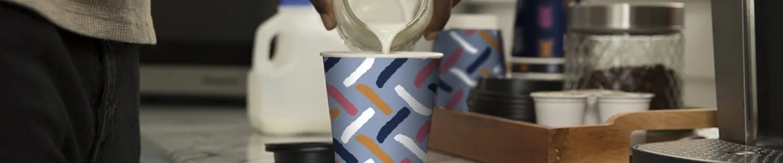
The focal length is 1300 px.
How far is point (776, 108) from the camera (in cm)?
101.9
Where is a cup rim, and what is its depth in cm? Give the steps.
Position in the image: (382, 56)
Opposite edges: (321, 54), (441, 56)
Span in the image = √((441 - 321)² + (56 - 54)²) = 120 px
True span ≈ 9.0 cm
Distance from the camera = focal length · true span / span in the image = 1300 · 9.0 / 120 = 97.5 cm
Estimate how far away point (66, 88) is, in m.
0.980
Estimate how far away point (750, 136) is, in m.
1.037
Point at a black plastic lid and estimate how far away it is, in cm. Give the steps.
Position in the image: (517, 85)
Opposite edges: (476, 85), (562, 86)
Span in the image = √((562 - 476)² + (86 - 85)²) = 86 px
True span ≈ 8.3 cm
Distance from the camera = focal length · true span / span in the image = 1300 · 8.3 / 86 = 125.5 cm
